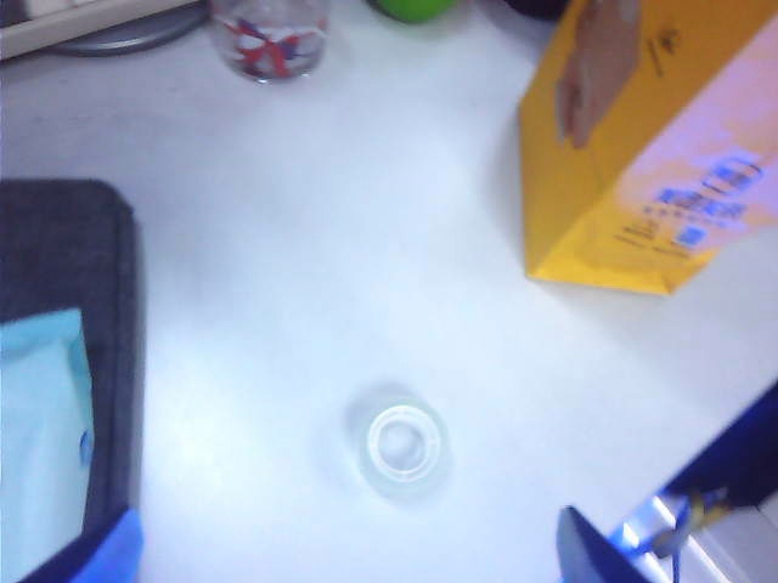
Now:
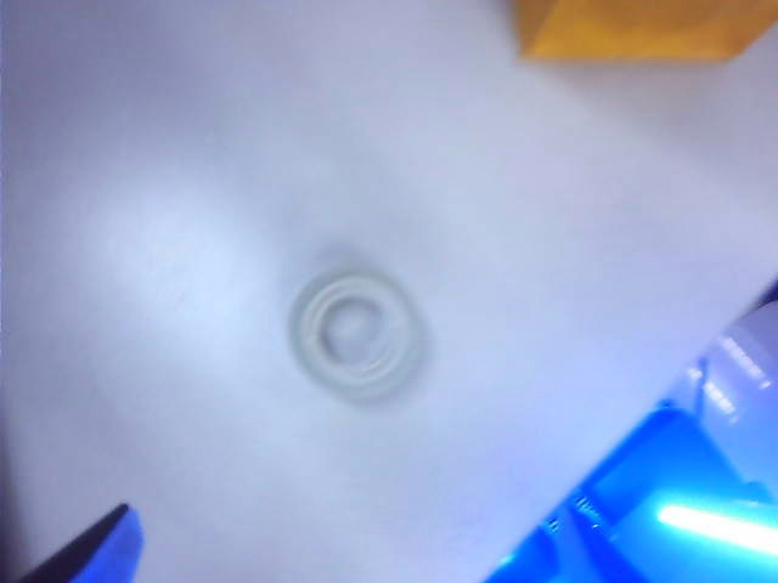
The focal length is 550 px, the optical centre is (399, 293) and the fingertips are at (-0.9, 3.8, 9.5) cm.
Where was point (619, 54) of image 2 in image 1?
[593, 282]
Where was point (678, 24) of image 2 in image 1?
[630, 270]
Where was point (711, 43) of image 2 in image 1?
[653, 284]
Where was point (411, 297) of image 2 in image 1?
[444, 424]
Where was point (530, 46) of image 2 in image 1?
[535, 268]
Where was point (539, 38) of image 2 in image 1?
[542, 264]
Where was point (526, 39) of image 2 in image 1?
[532, 263]
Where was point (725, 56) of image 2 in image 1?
[665, 294]
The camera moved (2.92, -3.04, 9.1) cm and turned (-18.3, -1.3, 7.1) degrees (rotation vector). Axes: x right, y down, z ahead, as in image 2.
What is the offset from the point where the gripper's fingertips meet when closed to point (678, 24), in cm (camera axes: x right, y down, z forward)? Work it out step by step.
Same point in image 1: (630, 270)
Lens distortion: small
Without the rotation = (630, 270) rotated by (18.3, 1.3, -7.1) degrees = (647, 51)
Shift in x = 647 - 678 = -31 px
Pixels from centre = 647 - 399 = 248 px
Depth = (focal length * move right - pixels from centre * move ahead) / shift = (550 * 2.92 - 248 * 9.1) / (-31) = (1606 - 2256.8) / (-31) = -650.8 / (-31) = 21.0 cm
Right of the camera = (x - centre x) * depth / focal length = (678 - 399) * 21.0 / 550 = 10.7 cm
Down from the camera = (y - centre y) * depth / focal length = (24 - 293) * 21.0 / 550 = -10.3 cm
From the fingertips = (right, down, depth) - fingertips = (10.7, -10.3, 21.0) - (-0.9, 3.8, 9.5) = (11.6, -14.1, 11.5) cm
Between the fingers? no
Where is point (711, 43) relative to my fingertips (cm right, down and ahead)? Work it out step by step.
Same point in image 1: (653, 284)
Lens distortion: small
Without the rotation = (653, 284) rotated by (18.3, 1.3, -7.1) degrees = (672, 64)
Shift in x = 672 - 711 = -39 px
Pixels from centre = 672 - 399 = 273 px
Depth = (focal length * move right - pixels from centre * move ahead) / shift = (550 * 2.92 - 273 * 9.1) / (-39) = (1606 - 2484.3) / (-39) = -878.3 / (-39) = 22.5 cm
Right of the camera = (x - centre x) * depth / focal length = (711 - 399) * 22.5 / 550 = 12.8 cm
Down from the camera = (y - centre y) * depth / focal length = (43 - 293) * 22.5 / 550 = -10.2 cm
From the fingertips = (right, down, depth) - fingertips = (12.8, -10.2, 22.5) - (-0.9, 3.8, 9.5) = (13.7, -14.0, 13.0) cm
Between the fingers? no
